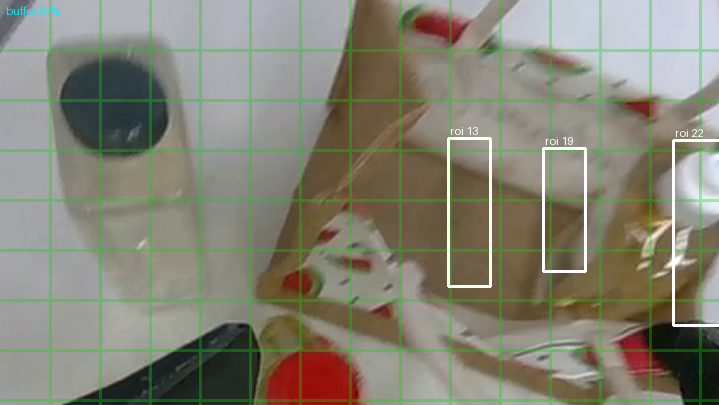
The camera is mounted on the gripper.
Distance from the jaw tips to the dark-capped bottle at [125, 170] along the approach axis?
About 11.3 centimetres.
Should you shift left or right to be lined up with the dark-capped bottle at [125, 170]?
Left.
